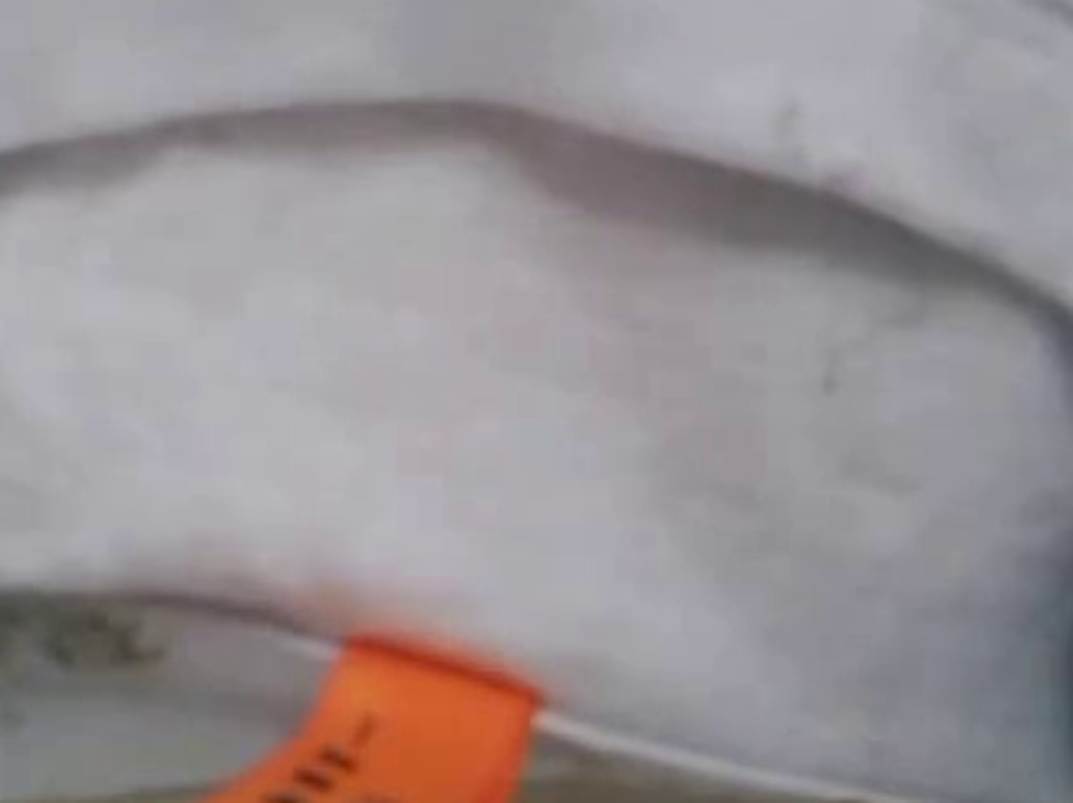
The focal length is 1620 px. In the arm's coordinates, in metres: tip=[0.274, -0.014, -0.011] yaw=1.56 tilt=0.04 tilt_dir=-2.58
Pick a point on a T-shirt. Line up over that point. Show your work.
T-shirt: pixel (557, 77)
Going straight down, the gripper lands at: (467, 625)
Gap right in the picture ~ 0.007 m
Gap up in the picture ~ 0.041 m
Picture right, in the arm's axes = (cos(yaw), sin(yaw)) = (cos(1.56), sin(1.56)) = (0.011, 1.000)
Picture up, in the arm's axes = (-sin(yaw), cos(yaw)) = (-1.000, 0.011)
Move = gap right * picture right + gap up * picture up = 0.007 * (0.011, 1.000) + 0.041 * (-1.000, 0.011) = (-0.041, 0.007) m
Target = tip + move = (0.274, -0.014) + (-0.041, 0.007) = (0.233, -0.007) m
Distance to move = sqrt((-0.041)**2 + 0.007**2) = 0.042 m
Lined up already (within 0.02 m)? 0.042 >= 0.02, so no
